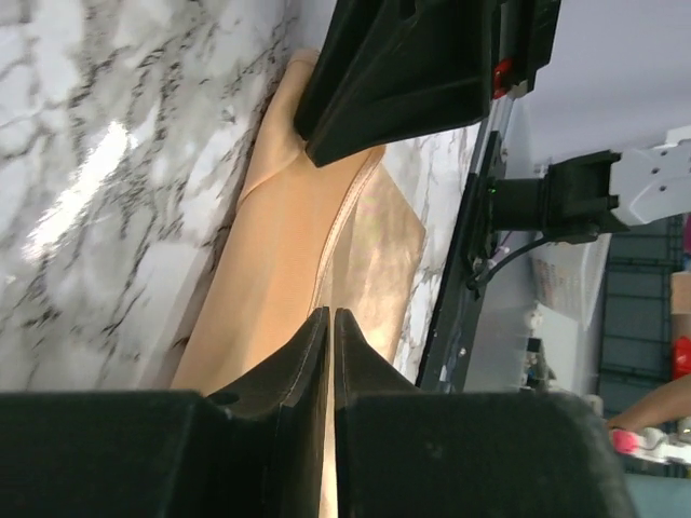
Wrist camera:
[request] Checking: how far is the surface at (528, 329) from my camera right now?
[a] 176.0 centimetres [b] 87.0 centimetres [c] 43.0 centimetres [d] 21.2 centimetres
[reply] b
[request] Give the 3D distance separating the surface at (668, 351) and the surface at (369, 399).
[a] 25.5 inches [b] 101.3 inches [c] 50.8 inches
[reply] b
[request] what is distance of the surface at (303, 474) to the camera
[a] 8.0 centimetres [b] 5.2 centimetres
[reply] a
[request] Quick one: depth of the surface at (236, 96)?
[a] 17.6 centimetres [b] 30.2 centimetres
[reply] a
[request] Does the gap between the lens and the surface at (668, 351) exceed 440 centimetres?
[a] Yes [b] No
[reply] b
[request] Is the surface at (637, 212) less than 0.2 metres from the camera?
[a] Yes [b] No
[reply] b
